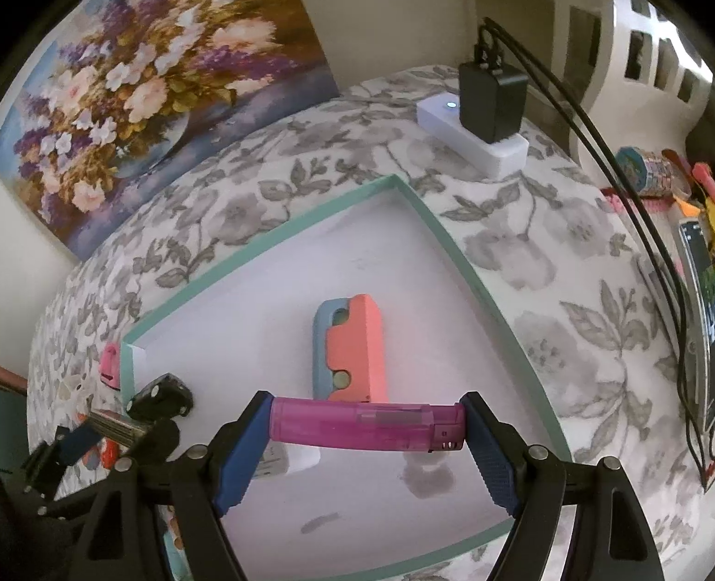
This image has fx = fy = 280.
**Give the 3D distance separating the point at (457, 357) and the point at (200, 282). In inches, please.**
7.8 inches.

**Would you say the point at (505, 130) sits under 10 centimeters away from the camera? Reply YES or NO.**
NO.

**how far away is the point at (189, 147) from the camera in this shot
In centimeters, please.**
32.8 centimeters.

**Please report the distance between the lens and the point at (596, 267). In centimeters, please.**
15.9 centimeters.

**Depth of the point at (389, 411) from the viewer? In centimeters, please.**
10.1 centimeters.

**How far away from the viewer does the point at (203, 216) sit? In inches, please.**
11.1 inches.

